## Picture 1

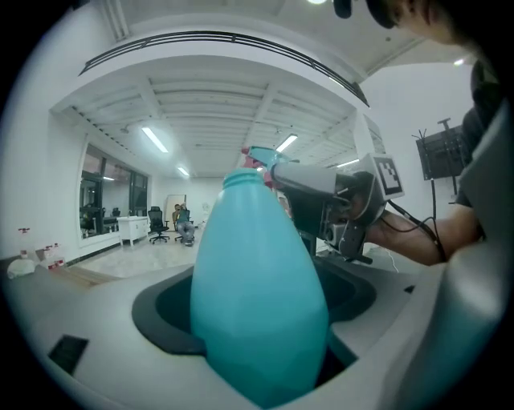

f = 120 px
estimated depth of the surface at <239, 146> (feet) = 10.7
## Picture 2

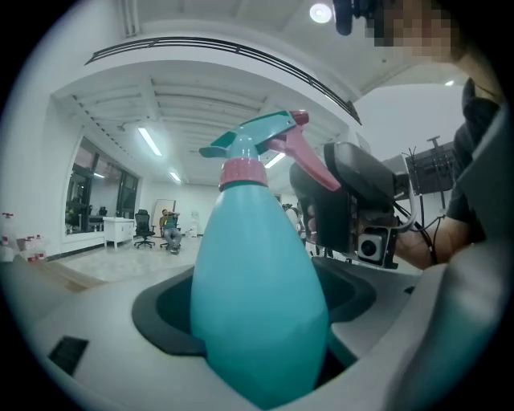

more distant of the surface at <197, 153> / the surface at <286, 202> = surface at <286, 202>
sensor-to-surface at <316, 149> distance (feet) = 8.9
